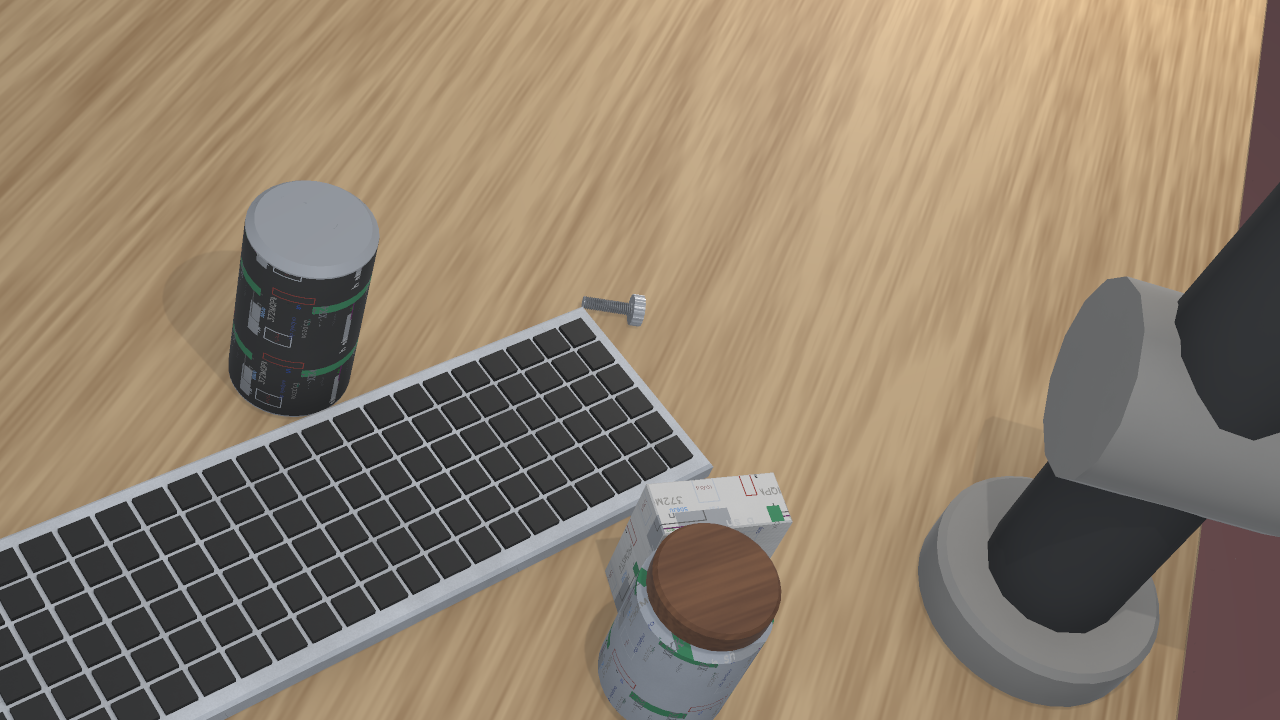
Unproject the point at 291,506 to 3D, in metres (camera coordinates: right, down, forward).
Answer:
(-0.177, 0.074, 0.808)

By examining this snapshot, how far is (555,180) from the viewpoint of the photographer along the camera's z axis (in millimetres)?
1034

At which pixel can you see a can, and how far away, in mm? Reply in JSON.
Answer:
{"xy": [301, 296], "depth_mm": 783}

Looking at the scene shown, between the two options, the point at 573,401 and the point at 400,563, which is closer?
the point at 400,563

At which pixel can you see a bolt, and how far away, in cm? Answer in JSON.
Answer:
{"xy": [618, 307], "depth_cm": 96.2}

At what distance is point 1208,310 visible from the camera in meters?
0.710

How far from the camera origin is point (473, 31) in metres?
1.106

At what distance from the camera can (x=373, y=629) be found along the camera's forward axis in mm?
781

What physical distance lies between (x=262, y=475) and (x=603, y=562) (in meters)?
0.186

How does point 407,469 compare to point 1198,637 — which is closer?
point 407,469

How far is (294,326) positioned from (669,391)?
24.3 centimetres

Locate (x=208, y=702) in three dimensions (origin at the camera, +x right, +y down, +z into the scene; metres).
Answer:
(-0.199, 0.158, 0.734)

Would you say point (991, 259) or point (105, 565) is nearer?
point (105, 565)

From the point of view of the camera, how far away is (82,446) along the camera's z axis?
0.817m

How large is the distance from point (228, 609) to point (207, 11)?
457mm

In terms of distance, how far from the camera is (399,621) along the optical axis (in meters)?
0.789

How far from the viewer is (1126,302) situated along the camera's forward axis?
2.477 feet

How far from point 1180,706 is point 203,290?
1.556 metres

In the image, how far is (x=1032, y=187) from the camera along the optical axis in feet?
3.819
